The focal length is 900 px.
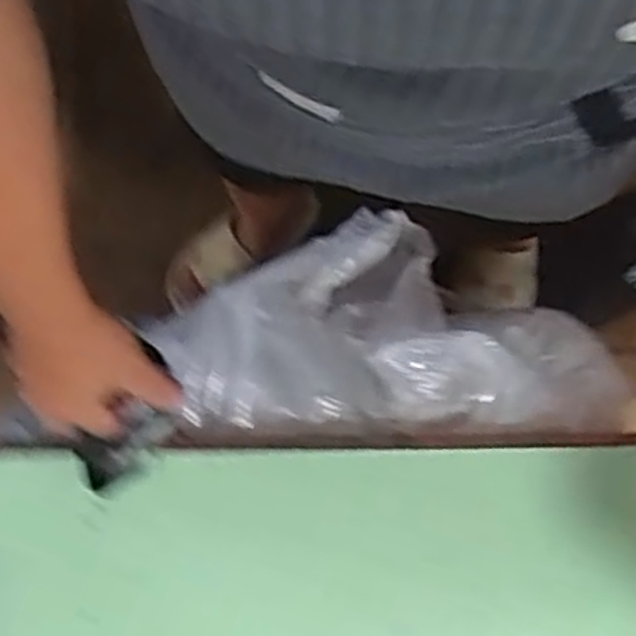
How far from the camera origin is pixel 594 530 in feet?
2.276

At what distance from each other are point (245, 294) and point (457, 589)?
303mm

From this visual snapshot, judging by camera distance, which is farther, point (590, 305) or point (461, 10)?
point (590, 305)

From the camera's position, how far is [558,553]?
693mm

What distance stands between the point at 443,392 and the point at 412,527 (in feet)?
0.372

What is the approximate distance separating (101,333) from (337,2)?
335mm

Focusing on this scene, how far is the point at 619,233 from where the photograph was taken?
1327 mm

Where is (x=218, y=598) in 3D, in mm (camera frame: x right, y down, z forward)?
(-77, 220, 707)

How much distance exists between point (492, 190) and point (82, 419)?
1.077 feet

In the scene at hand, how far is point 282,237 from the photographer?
1305mm

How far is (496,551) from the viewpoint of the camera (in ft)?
2.294

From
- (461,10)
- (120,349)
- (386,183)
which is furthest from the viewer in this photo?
(386,183)

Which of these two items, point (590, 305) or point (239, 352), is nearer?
point (239, 352)

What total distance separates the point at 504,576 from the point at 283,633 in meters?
0.179

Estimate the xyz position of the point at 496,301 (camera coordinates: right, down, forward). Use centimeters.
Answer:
(24.6, -2.3, 122.7)

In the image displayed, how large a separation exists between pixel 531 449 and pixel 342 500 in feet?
0.522

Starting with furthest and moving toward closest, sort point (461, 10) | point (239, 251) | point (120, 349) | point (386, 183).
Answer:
point (239, 251) → point (386, 183) → point (120, 349) → point (461, 10)

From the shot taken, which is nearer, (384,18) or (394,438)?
(384,18)

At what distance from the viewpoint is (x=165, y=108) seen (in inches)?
65.68

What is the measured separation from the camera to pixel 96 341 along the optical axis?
22.58 inches

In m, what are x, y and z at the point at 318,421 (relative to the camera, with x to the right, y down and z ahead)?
(0.001, 0.087, 0.758)

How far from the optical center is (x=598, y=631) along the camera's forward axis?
2.206 ft

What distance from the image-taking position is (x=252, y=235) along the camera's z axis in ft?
4.284
